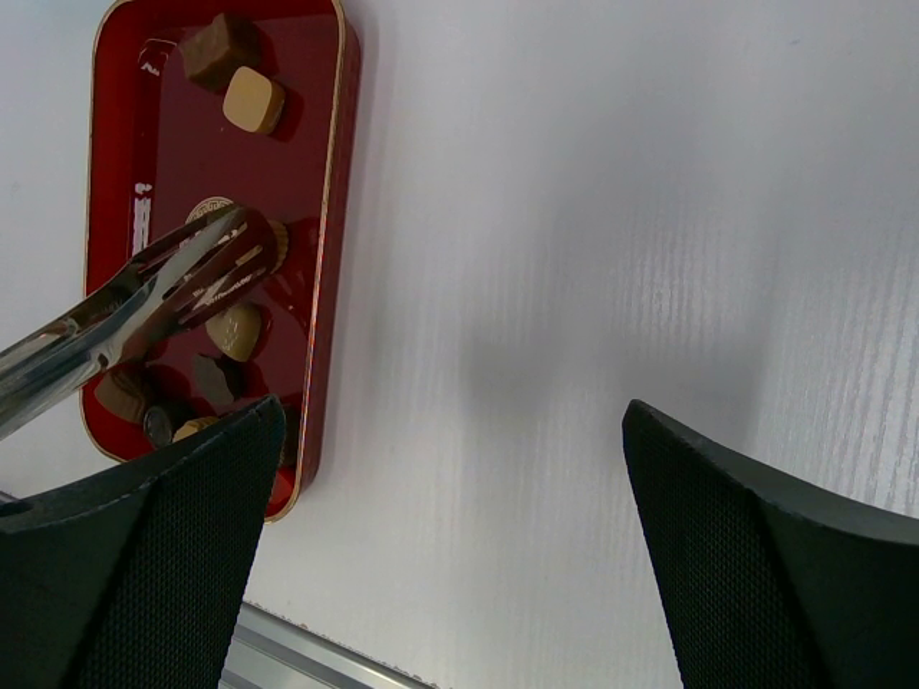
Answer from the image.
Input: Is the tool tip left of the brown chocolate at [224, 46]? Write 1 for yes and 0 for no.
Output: 0
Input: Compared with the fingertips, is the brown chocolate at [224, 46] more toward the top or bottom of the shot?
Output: Top
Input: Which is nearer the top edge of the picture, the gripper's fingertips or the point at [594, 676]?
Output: The gripper's fingertips
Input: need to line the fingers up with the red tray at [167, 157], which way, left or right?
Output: Left
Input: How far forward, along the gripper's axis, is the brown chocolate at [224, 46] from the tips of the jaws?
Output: 18.3 centimetres
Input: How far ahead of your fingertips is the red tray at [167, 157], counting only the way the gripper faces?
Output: 18.3 centimetres
